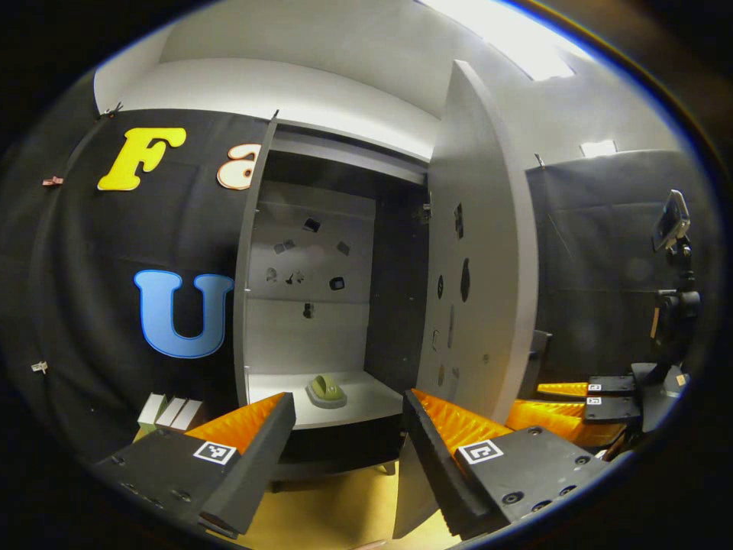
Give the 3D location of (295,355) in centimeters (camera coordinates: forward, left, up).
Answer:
(64.3, 19.9, -26.3)

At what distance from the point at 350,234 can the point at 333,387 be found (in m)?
0.50

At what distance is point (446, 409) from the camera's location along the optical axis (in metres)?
0.11

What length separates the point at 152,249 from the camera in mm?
506

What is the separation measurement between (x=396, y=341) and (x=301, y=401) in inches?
11.28

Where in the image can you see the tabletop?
(334, 512)

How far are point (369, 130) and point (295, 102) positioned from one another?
1.411 ft

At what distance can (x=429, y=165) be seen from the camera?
0.52 metres

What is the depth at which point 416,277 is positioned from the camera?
0.55 meters

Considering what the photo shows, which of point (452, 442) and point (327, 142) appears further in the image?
point (327, 142)

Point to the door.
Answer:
[479,252]

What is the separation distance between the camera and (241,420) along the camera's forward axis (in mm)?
95

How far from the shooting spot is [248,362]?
58.1 cm

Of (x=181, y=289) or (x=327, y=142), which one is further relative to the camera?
(x=181, y=289)

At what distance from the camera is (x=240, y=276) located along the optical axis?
0.31 m

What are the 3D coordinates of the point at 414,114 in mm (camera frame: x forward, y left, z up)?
(1330, -359, 1263)

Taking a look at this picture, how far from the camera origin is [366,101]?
1.12m

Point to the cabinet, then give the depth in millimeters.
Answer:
(258,267), 613 millimeters

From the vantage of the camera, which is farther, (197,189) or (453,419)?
(197,189)

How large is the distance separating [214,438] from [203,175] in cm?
84.0
